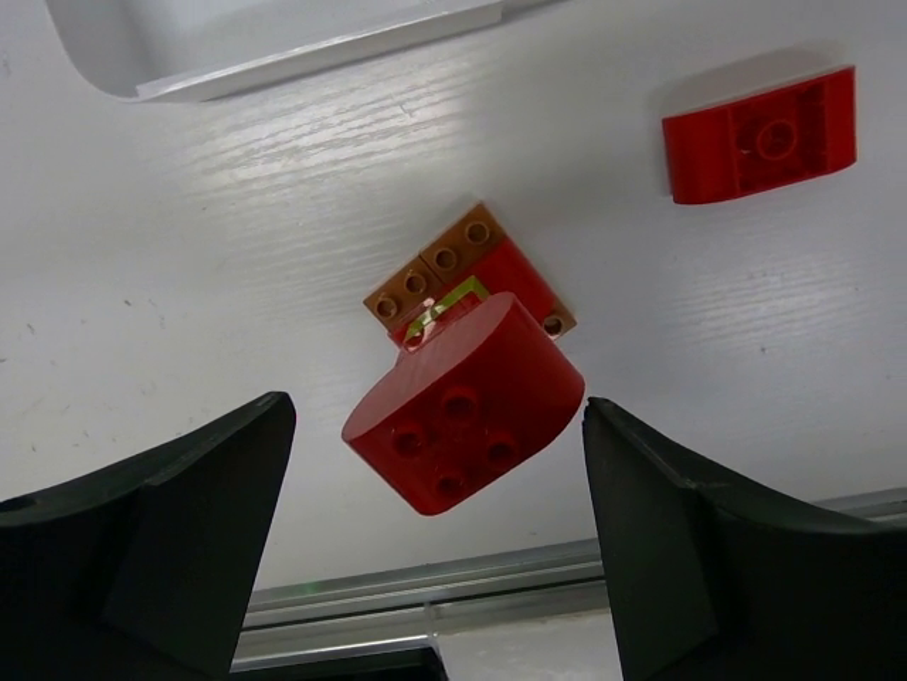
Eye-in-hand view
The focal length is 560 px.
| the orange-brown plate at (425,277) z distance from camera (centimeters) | 22.8 |
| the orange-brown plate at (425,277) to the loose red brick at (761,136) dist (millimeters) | 130 |
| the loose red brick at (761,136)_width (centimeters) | 3.2 |
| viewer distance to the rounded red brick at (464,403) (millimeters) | 135 |
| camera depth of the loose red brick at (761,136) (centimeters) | 18.6 |
